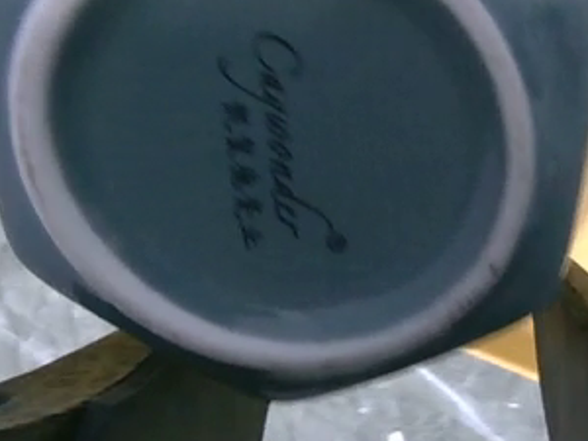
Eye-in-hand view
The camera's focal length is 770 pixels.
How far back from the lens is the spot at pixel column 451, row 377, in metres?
~0.220 m

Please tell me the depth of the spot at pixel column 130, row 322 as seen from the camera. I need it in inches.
~3.6 in

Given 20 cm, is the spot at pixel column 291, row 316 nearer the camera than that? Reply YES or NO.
YES

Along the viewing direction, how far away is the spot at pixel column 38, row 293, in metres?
~0.232 m

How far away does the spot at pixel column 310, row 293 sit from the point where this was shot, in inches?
~3.5 in

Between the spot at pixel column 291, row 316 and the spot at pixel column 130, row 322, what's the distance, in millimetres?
~18 mm

